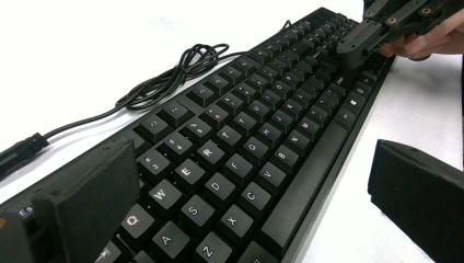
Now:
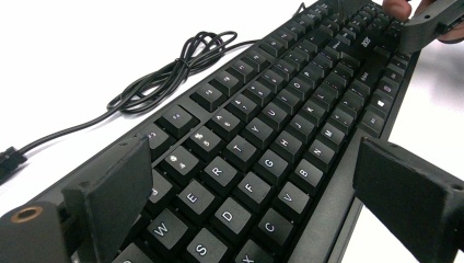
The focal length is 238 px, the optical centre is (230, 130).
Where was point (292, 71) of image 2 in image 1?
[275, 75]
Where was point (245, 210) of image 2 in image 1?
[231, 182]
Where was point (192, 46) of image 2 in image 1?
[189, 56]
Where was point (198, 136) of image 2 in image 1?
[193, 125]
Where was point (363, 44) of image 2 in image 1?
hidden
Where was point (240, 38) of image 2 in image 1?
[231, 50]
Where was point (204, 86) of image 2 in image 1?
[198, 86]
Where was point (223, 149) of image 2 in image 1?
[213, 136]
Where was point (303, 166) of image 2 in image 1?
[282, 150]
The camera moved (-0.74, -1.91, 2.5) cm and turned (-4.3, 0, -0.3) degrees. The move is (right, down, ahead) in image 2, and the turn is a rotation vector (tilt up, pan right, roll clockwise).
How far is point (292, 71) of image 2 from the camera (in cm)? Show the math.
Match in image 1: (275, 75)
Lens distortion: small
Corrected for the turn = (275, 75) rotated by (4.3, 0, 0.3) degrees = (276, 56)
Disparity in x = 276 - 292 = -16 px
Pixels from centre = 276 - 230 = 46 px
Depth = (focal length * move right - pixels from centre * move ahead) / disparity = (238 * (-0.74) - 46 * 2.5) / (-16) = (-176.12 - 115) / (-16) = -291.12 / (-16) = 18.2 cm
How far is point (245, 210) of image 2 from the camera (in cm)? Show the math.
Match in image 1: (231, 182)
Lens distortion: small
Corrected for the turn = (231, 182) rotated by (4.3, 0, 0.3) degrees = (231, 164)
Disparity in y = 164 - 210 = -46 px
Pixels from centre = 164 - 130 = 34 px
Depth = (focal length * move down - pixels from centre * move ahead) / disparity = (238 * (-1.91) - 34 * 2.5) / (-46) = (-454.58 - 85) / (-46) = -539.58 / (-46) = 11.7 cm
